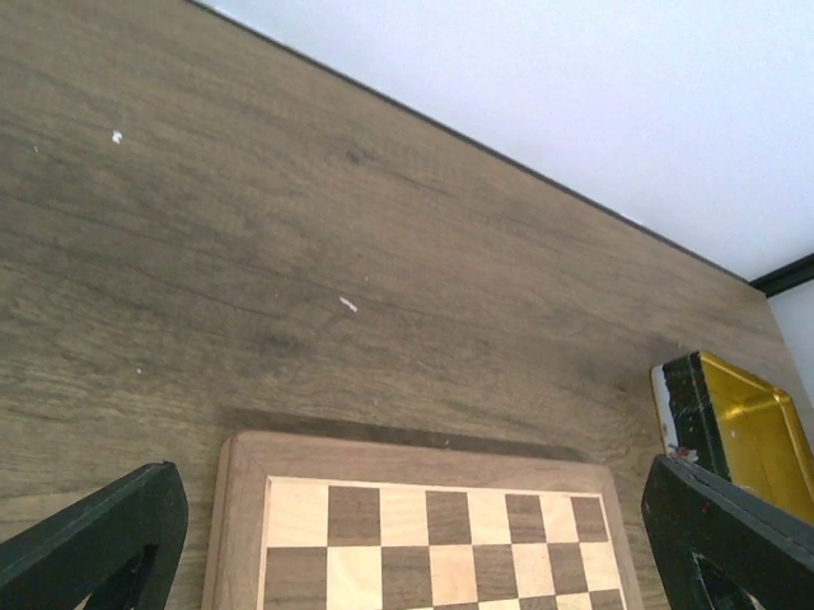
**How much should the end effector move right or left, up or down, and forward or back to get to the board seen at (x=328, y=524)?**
43 mm left, 135 mm down and 113 mm forward in the gripper frame.

